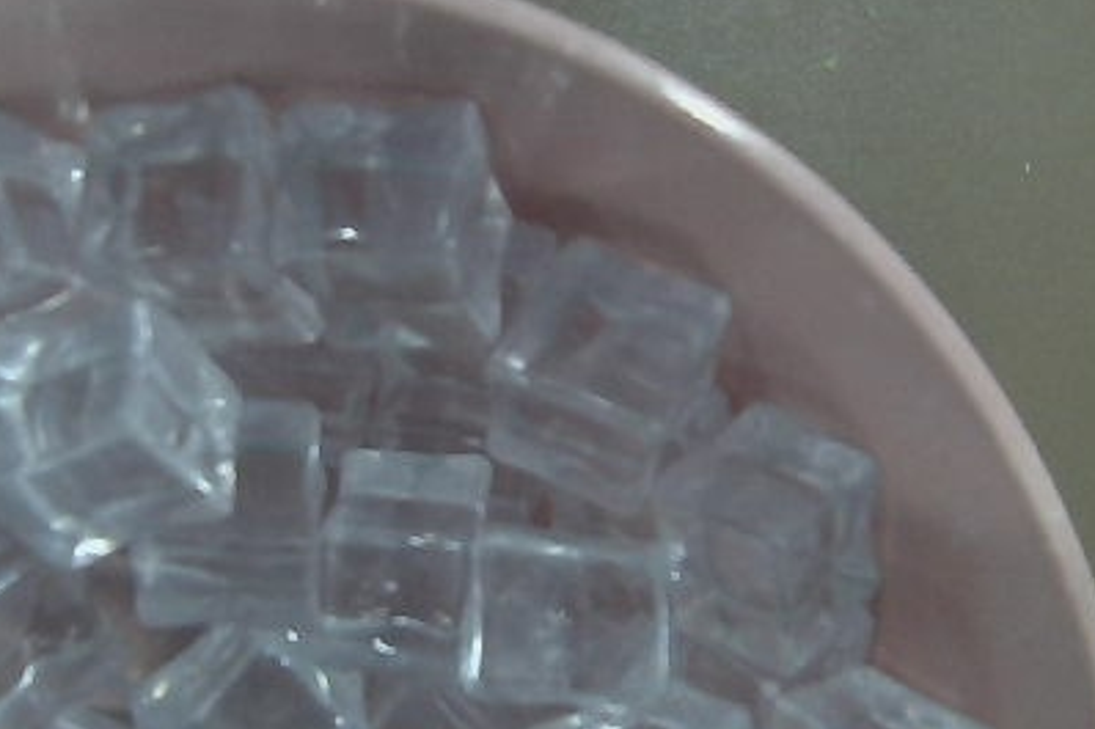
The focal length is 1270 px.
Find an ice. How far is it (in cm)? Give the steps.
Pixel: (92, 411)
Endpoints: (49, 310), (137, 538)
Size in the image = √((137 - 49)² + (538 - 310)²) = 244 px
Real size ≈ 2.9 cm
Depth = focal length · real size / size in the image = 1270 · 2.9 / 244 = 15.1 cm
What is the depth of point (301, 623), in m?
0.161
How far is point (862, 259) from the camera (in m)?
0.130
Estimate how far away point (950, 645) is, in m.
0.157
